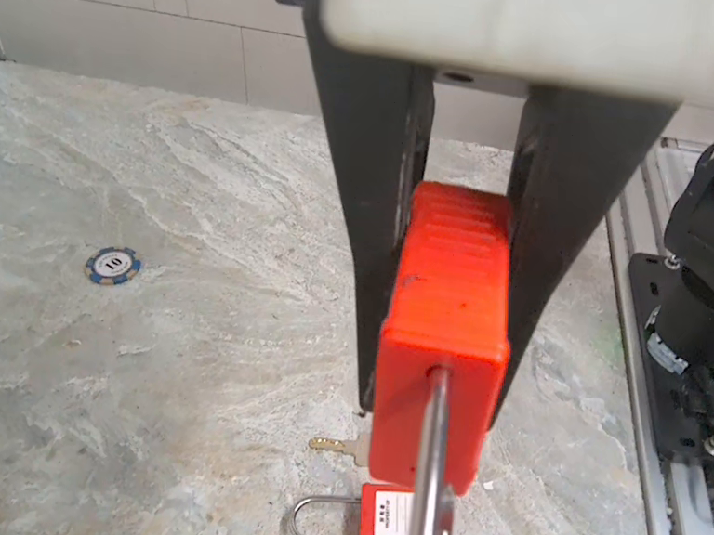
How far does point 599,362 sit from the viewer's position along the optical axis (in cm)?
46.6

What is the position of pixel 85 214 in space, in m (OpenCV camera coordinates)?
(-0.230, -0.039, 0.564)

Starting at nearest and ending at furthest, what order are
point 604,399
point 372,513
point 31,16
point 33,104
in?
point 372,513
point 604,399
point 33,104
point 31,16

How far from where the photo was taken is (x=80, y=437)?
0.405 m

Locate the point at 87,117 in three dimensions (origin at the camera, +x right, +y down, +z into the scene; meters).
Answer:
(-0.268, -0.137, 0.672)

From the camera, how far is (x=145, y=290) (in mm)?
502

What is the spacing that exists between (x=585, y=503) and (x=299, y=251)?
296 millimetres

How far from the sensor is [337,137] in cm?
11.5

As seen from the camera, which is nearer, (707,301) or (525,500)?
(525,500)

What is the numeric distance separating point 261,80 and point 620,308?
1.587 feet

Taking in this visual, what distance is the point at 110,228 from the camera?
1.814 feet

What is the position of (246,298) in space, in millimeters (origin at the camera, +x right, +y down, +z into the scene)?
(-85, 26, 500)

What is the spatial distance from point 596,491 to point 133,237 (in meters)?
0.409

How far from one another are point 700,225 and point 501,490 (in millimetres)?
203

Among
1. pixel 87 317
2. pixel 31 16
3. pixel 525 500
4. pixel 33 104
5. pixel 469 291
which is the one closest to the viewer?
pixel 469 291

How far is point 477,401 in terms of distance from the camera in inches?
3.76

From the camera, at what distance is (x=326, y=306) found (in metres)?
0.497

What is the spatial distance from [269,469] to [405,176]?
312 mm

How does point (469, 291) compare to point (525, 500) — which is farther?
point (525, 500)

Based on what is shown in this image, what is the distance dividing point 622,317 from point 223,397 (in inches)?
12.72

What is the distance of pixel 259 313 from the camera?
48.8 centimetres

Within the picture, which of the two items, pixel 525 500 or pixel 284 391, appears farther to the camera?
pixel 284 391

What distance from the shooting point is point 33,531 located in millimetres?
360
